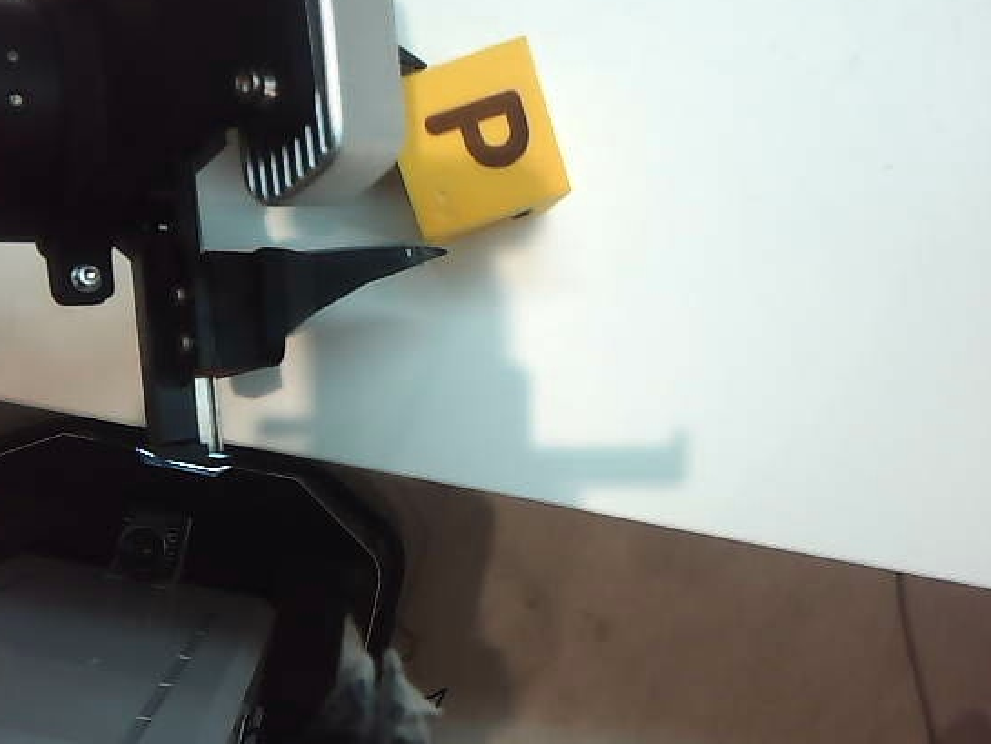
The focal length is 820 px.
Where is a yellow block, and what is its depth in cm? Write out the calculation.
Location: (480, 164)
Edges: (450, 62), (497, 219)
Apparent span = √((497 - 450)² + (219 - 62)²) = 164 px
Real span ≈ 5.1 cm
Distance = focal length × real span / apparent span = 820 × 5.1 / 164 = 25.5 cm
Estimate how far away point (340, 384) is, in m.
0.316
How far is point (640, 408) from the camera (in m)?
0.321
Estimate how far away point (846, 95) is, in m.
0.316
